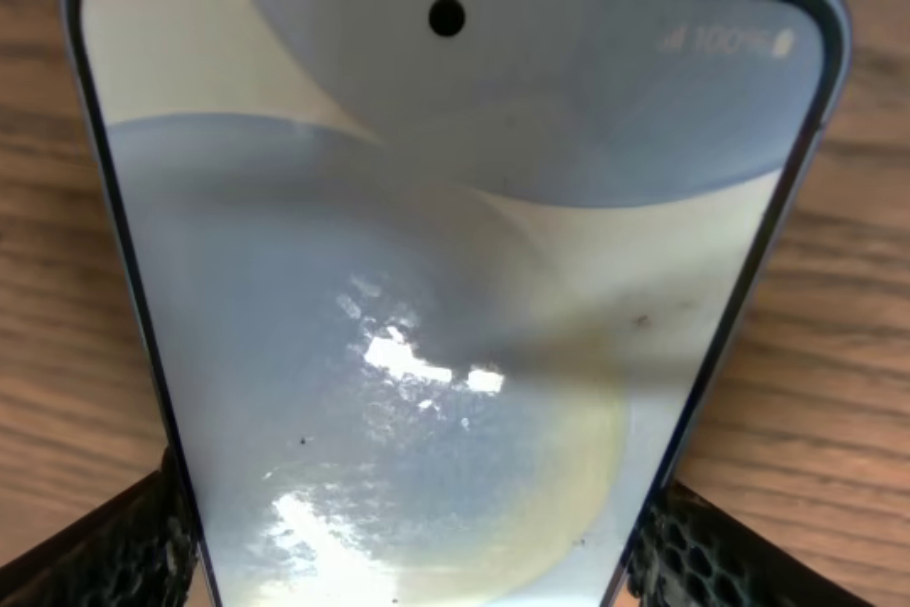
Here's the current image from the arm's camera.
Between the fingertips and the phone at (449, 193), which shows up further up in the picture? the phone at (449, 193)
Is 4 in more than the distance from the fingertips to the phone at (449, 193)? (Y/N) Y
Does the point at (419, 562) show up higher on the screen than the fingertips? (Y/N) N
